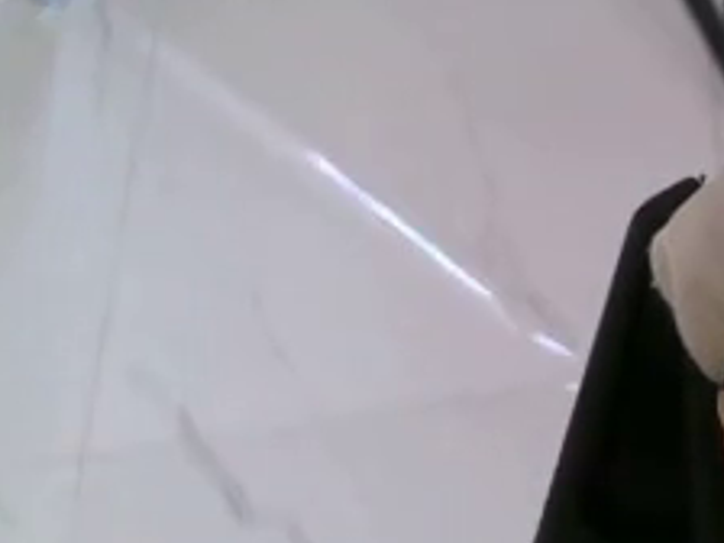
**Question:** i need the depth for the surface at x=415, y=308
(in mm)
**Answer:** ~1171 mm.

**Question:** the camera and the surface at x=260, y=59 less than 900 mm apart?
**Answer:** No.

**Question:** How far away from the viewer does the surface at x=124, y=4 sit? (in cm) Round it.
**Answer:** ~163 cm.

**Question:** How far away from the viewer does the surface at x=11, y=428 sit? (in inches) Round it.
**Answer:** ~56 in.

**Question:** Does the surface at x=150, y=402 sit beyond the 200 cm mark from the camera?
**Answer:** No.

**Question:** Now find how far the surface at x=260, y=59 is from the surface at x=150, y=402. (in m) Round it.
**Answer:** ~0.46 m.

